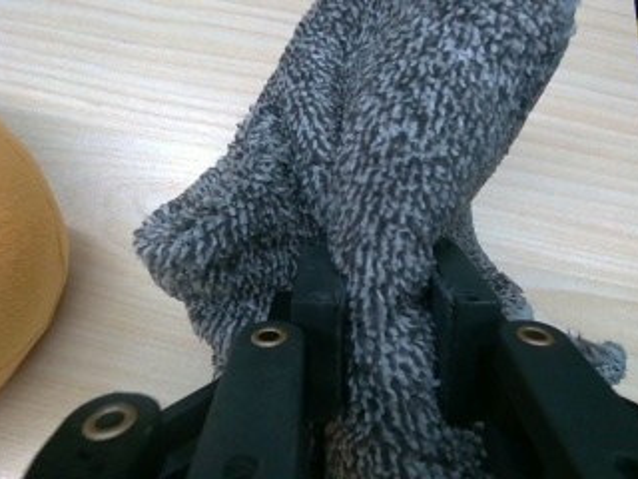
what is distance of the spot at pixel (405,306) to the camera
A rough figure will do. About 8 centimeters
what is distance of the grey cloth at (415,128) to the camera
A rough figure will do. About 8 centimeters
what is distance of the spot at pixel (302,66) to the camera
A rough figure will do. About 10 centimeters
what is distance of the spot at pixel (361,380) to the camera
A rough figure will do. About 8 centimeters
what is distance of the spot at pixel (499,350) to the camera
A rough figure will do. About 7 centimeters
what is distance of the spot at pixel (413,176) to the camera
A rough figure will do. About 8 centimeters
